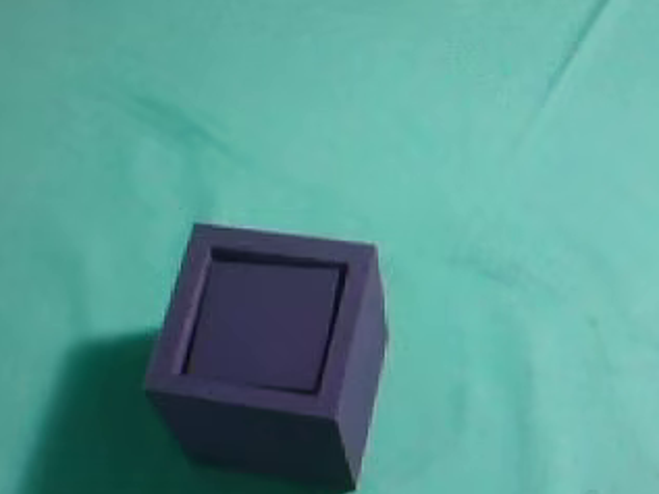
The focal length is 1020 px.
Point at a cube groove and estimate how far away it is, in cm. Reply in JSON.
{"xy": [258, 324], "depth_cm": 41.1}
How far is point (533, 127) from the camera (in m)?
0.53
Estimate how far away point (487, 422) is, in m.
0.47
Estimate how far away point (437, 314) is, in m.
0.49
